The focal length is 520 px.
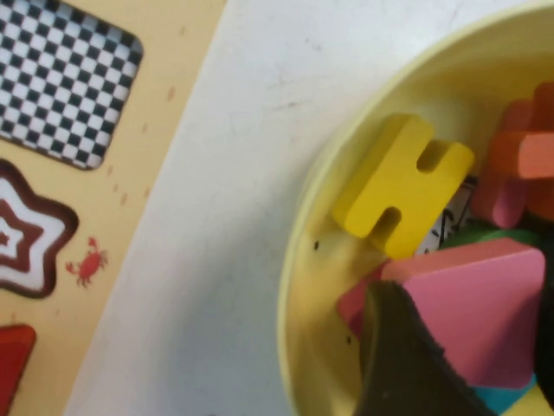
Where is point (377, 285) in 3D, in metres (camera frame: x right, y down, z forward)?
(0.022, 0.016, 0.115)

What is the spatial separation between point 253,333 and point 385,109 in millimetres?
71

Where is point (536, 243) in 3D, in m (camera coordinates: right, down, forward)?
(0.065, 0.008, 0.135)

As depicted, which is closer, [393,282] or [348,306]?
[393,282]

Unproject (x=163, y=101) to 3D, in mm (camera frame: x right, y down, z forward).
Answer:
(-28, -27, 129)

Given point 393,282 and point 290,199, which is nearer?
point 393,282

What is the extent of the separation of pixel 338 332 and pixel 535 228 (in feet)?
0.190

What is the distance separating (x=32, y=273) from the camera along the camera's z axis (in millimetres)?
135

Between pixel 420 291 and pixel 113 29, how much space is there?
92 millimetres

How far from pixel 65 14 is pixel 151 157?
38 millimetres

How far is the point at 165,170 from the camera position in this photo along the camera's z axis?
134mm

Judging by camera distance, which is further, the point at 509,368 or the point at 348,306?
the point at 348,306

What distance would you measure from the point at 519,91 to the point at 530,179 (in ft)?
0.070

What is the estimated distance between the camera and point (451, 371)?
77 millimetres

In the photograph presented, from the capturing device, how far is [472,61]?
118 mm

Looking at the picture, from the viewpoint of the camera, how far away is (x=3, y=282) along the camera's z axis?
133 mm

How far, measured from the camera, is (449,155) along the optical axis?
0.414 feet

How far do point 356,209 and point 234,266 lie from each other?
3.9 cm

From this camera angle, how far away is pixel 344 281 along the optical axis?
5.66 inches

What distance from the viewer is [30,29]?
0.123 meters

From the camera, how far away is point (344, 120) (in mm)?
138
